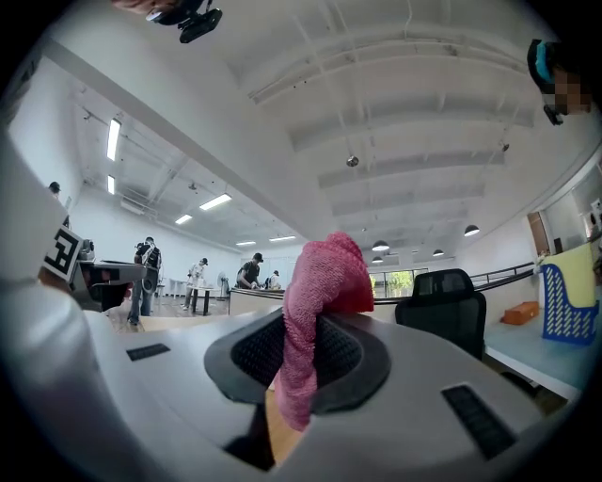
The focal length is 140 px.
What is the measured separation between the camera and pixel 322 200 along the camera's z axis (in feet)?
12.91

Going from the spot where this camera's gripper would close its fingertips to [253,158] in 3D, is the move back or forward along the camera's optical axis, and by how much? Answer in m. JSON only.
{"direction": "forward", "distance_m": 1.482}

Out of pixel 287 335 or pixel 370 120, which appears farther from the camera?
pixel 370 120

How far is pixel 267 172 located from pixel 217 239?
5.46 m

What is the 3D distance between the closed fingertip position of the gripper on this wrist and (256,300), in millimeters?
1182

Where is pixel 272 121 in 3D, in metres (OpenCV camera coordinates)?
(-0.506, -1.907, 1.940)

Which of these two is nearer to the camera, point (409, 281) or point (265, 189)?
point (265, 189)

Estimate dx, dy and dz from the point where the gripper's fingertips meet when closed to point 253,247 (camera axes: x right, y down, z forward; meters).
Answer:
(-2.349, 0.405, 6.441)

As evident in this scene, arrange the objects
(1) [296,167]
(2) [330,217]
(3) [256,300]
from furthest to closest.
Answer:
(2) [330,217] > (1) [296,167] > (3) [256,300]

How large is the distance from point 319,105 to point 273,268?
5.83 metres

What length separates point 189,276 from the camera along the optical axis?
370.5cm

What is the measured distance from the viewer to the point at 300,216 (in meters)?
2.64

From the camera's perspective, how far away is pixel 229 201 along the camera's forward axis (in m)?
4.16

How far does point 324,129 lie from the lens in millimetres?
2210

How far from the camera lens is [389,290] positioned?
5.33 metres

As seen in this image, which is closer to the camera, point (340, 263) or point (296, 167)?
point (340, 263)

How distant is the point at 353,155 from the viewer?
1902 millimetres

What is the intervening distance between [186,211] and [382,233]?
7.93 meters

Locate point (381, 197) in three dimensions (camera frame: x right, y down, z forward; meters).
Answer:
(2.363, -1.214, 3.885)

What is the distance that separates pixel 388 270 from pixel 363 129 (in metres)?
5.68

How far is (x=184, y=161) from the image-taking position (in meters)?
2.44

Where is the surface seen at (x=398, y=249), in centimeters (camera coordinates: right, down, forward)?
(430.4, 56.3, 570.7)

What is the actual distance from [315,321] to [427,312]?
2.763 ft

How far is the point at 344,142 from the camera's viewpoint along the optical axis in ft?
8.06

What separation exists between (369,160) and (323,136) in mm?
1294

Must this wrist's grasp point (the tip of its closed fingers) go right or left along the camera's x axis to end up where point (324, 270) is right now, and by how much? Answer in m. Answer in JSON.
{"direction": "right", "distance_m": 0.022}

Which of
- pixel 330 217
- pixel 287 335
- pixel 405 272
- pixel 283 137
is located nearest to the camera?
pixel 287 335
